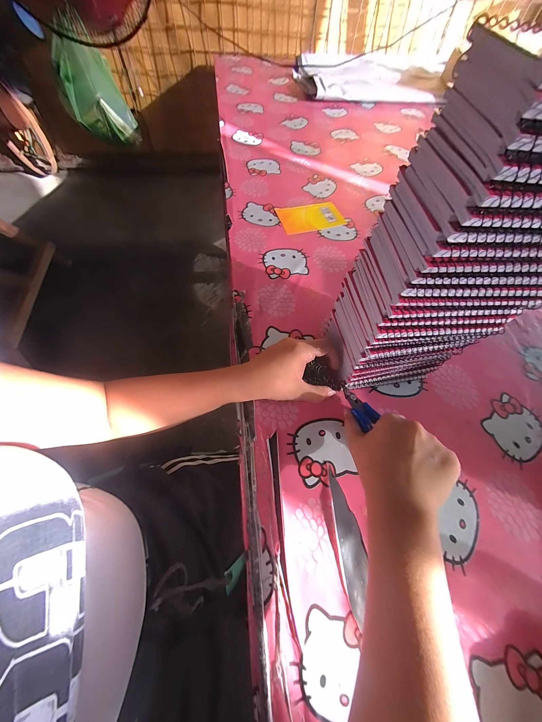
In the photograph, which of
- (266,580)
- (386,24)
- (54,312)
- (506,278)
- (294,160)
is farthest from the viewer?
(54,312)

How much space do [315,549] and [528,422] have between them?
33.1 centimetres

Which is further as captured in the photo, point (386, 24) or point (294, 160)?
point (386, 24)

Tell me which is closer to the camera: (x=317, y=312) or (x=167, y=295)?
(x=317, y=312)

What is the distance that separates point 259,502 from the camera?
0.880 feet

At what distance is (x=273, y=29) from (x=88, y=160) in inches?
38.22

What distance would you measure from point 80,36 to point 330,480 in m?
1.34

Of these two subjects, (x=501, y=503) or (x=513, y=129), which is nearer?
(x=513, y=129)

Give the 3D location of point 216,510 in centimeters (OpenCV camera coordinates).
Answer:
(-9.4, 25.9, 42.4)

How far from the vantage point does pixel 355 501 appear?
0.28m

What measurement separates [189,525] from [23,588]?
244 millimetres

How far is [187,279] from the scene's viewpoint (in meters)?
1.57

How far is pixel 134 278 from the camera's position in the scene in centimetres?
154.9

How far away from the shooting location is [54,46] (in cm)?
82.8

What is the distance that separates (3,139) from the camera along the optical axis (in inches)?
41.63

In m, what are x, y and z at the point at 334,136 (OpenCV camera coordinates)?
(0.176, -0.625, 0.682)

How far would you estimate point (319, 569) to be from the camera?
245 mm

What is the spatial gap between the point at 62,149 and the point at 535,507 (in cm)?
193.6

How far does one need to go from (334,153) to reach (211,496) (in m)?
0.85

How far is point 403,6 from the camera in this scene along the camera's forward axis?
915 mm

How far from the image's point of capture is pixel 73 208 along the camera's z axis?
4.296 ft

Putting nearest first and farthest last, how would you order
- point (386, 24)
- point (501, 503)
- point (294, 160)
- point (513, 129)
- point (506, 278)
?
point (513, 129), point (506, 278), point (501, 503), point (294, 160), point (386, 24)

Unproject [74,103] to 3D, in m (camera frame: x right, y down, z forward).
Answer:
(-0.743, -0.972, 0.927)
